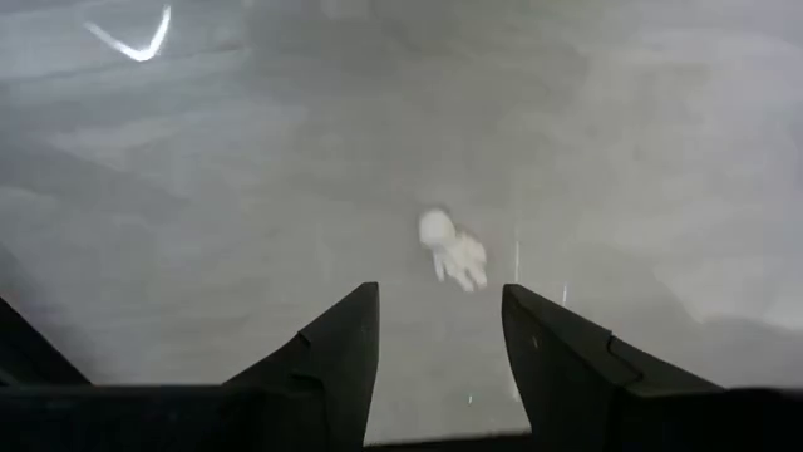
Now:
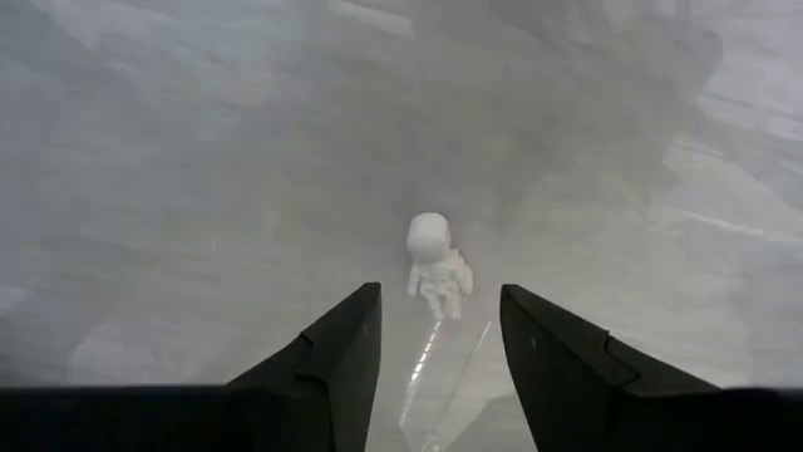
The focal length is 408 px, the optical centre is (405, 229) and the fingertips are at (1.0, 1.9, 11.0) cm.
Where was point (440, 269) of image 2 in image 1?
[456, 251]
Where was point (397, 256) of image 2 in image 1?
[414, 249]
